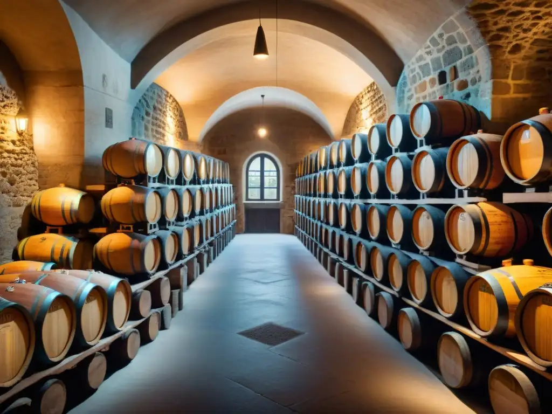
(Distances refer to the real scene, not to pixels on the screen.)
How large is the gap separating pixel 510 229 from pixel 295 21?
5.13m

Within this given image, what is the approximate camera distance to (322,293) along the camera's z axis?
570 cm

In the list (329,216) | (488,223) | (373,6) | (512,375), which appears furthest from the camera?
(329,216)

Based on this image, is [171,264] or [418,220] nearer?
[418,220]

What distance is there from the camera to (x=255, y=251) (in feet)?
32.7

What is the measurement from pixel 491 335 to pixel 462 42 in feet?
10.5

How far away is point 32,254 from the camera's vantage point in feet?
12.9

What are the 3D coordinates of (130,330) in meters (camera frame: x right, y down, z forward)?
(-1.20, 1.03, 3.31)

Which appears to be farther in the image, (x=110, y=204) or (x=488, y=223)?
(x=110, y=204)

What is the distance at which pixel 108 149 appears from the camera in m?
4.21

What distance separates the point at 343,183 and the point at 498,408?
153 inches

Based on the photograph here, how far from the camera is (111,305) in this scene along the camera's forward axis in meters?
2.96

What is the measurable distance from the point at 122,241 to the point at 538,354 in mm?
3326

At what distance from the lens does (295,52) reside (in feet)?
27.6

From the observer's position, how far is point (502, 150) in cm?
250

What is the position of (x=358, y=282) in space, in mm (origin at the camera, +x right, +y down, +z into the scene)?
(1054, 965, 5082)

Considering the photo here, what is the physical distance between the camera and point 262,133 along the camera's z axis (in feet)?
43.0

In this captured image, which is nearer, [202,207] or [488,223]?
[488,223]

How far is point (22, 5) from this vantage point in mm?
4012

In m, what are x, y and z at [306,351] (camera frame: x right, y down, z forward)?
(0.27, 1.27, 3.52)

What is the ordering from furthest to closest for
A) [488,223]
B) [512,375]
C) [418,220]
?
[418,220] > [488,223] > [512,375]

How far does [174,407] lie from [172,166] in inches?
125

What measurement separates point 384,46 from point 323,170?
2.42 metres
